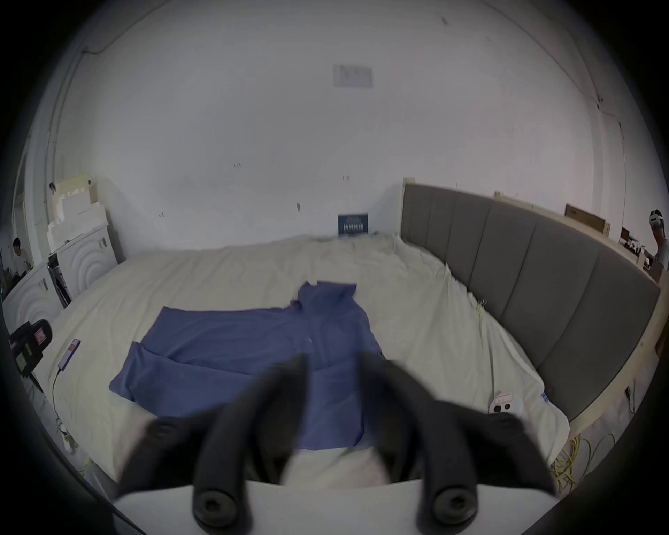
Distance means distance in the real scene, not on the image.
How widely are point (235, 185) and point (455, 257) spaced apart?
1.14m

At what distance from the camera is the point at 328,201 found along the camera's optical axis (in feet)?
3.53

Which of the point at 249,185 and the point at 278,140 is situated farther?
the point at 249,185

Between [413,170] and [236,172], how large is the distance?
3.374 feet

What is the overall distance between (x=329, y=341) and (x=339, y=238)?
75.7cm

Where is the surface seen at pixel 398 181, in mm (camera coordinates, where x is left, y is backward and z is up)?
(-372, -1047, 507)

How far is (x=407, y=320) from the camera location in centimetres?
43.9

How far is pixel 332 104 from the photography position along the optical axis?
2.734 feet

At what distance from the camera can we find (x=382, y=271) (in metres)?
0.66

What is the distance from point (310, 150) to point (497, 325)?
1.10m

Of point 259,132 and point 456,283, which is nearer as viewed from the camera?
point 456,283

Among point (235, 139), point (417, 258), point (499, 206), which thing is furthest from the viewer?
point (235, 139)

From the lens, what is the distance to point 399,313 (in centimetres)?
46.5

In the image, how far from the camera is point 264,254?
88.3 cm

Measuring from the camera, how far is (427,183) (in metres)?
1.06

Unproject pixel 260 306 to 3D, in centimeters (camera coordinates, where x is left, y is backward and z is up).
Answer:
(20.7, -52.3, -10.7)

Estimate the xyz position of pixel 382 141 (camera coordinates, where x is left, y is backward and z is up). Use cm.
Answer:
(-26.7, -94.3, 70.7)

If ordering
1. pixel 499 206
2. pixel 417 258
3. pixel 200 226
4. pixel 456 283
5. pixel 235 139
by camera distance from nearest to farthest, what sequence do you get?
1. pixel 499 206
2. pixel 456 283
3. pixel 417 258
4. pixel 235 139
5. pixel 200 226

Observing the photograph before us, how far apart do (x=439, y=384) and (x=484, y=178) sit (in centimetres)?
143.8

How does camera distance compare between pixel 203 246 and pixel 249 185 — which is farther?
pixel 203 246

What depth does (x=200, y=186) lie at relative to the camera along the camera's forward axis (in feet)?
3.12

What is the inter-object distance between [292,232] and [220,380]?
93.6 centimetres

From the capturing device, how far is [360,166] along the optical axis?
100.2cm
